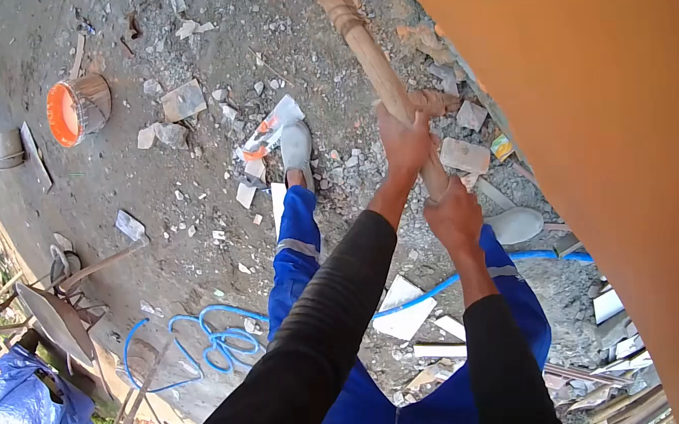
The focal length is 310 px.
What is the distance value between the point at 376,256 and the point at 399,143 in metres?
0.176

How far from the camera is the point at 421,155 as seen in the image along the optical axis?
447mm

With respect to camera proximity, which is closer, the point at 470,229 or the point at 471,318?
the point at 471,318

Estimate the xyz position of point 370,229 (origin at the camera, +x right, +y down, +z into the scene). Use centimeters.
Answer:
(3.9, 2.1, 38.9)

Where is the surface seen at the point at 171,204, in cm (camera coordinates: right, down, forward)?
(-79.8, -4.8, 133.1)

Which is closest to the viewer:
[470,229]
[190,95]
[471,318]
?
[471,318]

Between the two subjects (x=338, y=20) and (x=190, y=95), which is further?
(x=190, y=95)

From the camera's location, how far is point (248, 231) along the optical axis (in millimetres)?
1287

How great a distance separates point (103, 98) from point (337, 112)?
3.608 ft

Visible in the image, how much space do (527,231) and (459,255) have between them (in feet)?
1.737

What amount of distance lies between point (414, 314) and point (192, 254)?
1.145 meters

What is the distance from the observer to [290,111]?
96.3 centimetres

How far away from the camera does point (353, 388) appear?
0.487m

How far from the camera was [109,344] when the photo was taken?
2.711 metres

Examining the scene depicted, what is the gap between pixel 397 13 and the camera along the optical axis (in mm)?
713

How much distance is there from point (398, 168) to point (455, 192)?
0.104m

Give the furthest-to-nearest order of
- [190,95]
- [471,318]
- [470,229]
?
1. [190,95]
2. [470,229]
3. [471,318]

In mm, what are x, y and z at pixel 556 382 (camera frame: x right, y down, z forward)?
(1187, 899, 1192)

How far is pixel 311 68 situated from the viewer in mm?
868

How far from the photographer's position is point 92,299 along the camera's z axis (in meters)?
2.136

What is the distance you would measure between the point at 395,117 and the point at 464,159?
1.378ft

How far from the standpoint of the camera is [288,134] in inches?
37.66
